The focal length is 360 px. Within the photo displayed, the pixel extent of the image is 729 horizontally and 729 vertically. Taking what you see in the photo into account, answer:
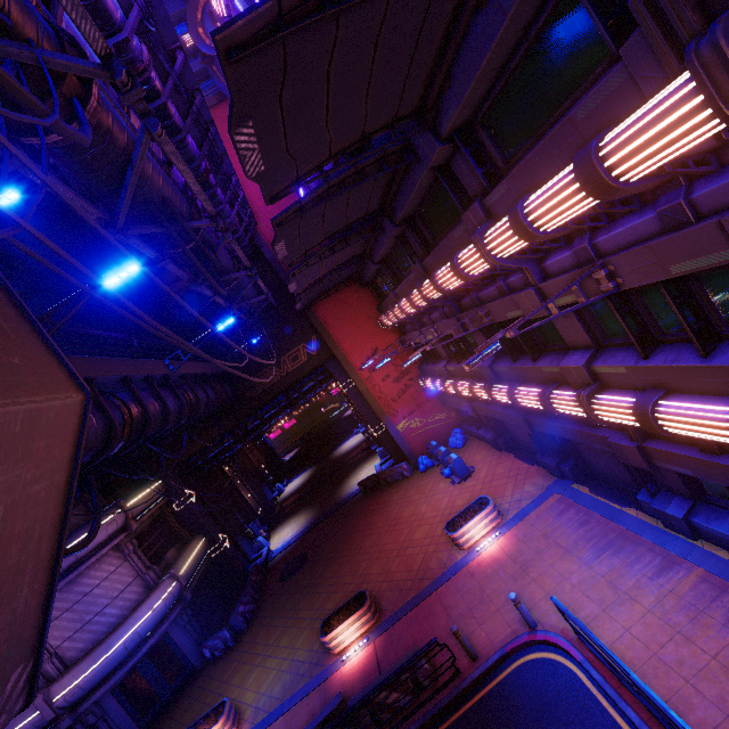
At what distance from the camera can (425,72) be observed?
697 centimetres

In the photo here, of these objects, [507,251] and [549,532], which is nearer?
[507,251]

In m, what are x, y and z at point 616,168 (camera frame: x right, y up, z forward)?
(3.40, 2.65, 4.92)

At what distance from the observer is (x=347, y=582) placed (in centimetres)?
1719

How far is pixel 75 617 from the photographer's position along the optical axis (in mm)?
16047

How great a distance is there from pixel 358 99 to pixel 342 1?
2398mm

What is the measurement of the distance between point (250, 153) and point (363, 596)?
15010 millimetres

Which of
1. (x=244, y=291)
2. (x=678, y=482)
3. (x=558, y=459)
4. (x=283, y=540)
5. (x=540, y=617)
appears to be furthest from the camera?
(x=283, y=540)

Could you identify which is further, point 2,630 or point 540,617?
point 540,617

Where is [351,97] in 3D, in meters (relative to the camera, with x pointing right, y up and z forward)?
(-0.23, 4.72, 6.44)

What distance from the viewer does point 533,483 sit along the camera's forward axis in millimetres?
15203

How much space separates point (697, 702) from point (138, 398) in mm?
15028

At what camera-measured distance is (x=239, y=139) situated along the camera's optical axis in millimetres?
5508

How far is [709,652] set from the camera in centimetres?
727

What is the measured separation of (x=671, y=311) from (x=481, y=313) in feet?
16.9

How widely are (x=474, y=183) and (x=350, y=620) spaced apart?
15.0m

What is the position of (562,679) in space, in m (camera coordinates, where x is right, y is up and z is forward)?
(4.65, -7.41, 8.58)

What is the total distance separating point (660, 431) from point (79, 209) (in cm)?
926

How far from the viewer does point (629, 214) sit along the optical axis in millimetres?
6203

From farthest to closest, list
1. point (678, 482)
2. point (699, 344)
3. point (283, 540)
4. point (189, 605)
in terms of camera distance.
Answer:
point (283, 540) → point (189, 605) → point (678, 482) → point (699, 344)

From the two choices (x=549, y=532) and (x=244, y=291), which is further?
(x=244, y=291)

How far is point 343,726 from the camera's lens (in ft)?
33.9

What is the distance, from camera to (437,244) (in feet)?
41.9
